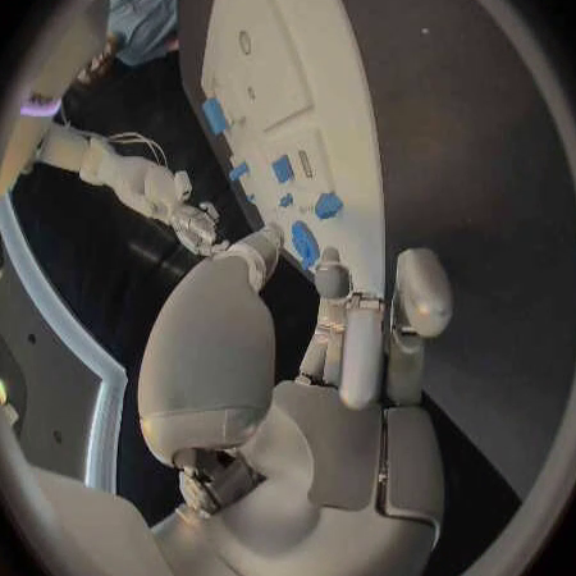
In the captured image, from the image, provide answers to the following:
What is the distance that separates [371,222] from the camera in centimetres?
13.9

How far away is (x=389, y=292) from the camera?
0.170 meters

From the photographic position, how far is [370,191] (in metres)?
0.121

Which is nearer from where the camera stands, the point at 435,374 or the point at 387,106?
the point at 387,106

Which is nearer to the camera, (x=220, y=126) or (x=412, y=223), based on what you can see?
(x=412, y=223)

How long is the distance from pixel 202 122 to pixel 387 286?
0.707 metres

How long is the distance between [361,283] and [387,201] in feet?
0.352

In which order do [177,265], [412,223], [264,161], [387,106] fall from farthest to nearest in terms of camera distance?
[177,265], [264,161], [412,223], [387,106]

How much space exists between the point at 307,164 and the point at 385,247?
0.325 feet

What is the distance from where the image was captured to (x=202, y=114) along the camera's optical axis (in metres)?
0.426

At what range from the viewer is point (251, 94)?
0.500 ft

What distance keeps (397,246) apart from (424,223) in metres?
0.036

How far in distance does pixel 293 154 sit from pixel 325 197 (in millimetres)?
54

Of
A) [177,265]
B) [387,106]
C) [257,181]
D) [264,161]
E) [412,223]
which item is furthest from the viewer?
[177,265]

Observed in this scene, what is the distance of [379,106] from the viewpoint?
0.075m

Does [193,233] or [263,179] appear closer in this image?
[263,179]

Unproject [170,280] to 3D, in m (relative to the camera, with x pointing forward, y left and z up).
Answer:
(1.124, 0.875, 0.041)

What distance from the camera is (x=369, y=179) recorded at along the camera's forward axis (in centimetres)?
11.5

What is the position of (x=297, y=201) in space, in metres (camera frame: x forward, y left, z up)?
(0.233, -0.013, 0.098)

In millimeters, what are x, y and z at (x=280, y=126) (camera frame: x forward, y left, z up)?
(161, 8, 145)

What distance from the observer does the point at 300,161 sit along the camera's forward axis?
0.533ft

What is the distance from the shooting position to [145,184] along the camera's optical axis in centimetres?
29.8

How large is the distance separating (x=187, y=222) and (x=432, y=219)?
397 millimetres
